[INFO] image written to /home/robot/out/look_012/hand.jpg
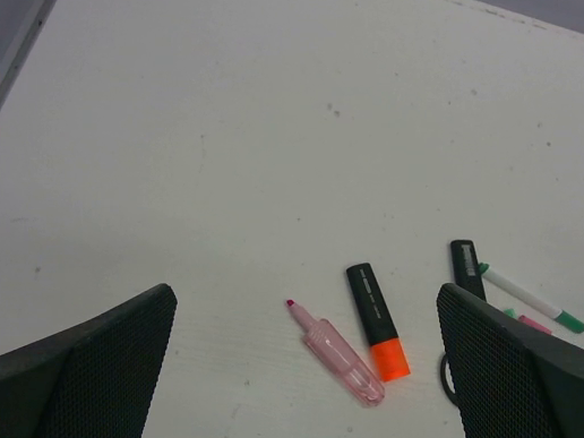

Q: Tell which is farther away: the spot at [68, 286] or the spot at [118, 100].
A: The spot at [118, 100]
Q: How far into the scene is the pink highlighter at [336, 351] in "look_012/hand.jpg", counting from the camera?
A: Approximately 0.36 m
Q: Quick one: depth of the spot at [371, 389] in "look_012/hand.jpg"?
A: Approximately 0.36 m
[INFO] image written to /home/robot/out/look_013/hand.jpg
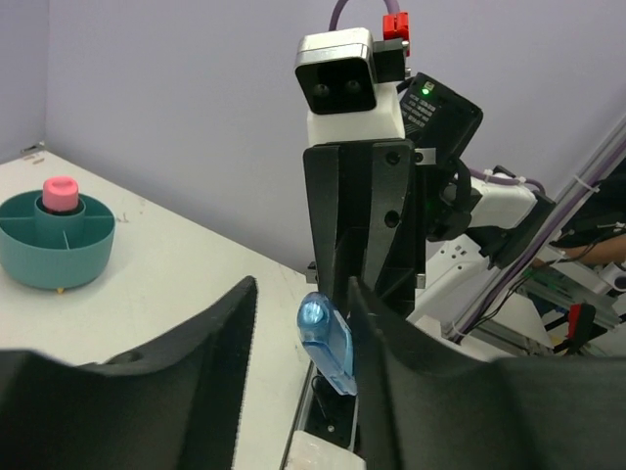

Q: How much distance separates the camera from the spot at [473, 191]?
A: Approximately 0.37 m
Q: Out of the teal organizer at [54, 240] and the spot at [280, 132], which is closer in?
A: The teal organizer at [54, 240]
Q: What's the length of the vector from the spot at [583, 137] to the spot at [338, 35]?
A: Approximately 0.63 m
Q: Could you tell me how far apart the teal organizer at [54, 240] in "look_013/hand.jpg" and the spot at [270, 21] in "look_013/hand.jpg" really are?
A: Approximately 0.50 m
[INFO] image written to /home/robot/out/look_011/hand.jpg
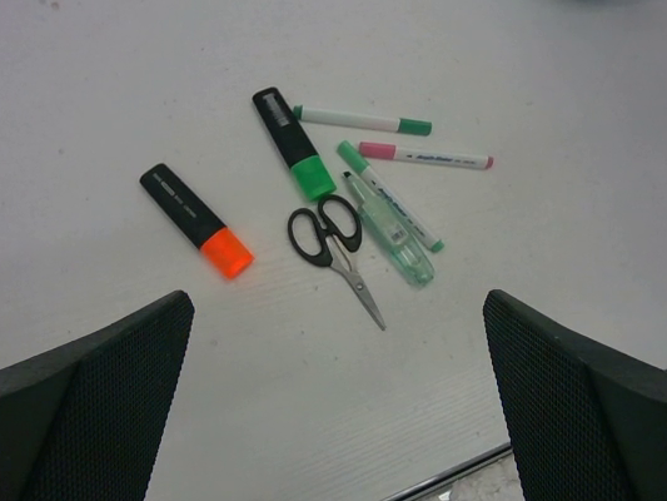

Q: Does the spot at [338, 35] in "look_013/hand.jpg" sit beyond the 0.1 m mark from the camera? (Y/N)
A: Y
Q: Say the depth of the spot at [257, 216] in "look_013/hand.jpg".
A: Approximately 0.85 m
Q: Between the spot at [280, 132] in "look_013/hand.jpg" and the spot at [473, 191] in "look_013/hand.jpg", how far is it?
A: Approximately 0.48 m
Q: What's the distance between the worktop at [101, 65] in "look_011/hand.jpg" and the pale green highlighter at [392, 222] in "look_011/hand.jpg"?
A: Approximately 0.27 m
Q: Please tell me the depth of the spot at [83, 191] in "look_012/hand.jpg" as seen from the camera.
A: Approximately 0.40 m
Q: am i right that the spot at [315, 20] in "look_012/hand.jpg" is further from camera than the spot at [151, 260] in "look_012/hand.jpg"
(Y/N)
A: Y
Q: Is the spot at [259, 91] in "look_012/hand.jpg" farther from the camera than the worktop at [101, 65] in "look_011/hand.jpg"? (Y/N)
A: Y
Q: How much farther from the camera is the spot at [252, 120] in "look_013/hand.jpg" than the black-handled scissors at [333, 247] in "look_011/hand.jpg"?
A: 0.36 m
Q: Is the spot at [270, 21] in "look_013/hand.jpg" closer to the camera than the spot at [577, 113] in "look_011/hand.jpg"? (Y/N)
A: N
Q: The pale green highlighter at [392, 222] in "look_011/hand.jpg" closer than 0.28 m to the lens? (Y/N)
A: N
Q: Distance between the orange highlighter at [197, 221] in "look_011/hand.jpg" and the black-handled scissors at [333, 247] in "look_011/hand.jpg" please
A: Approximately 0.11 m
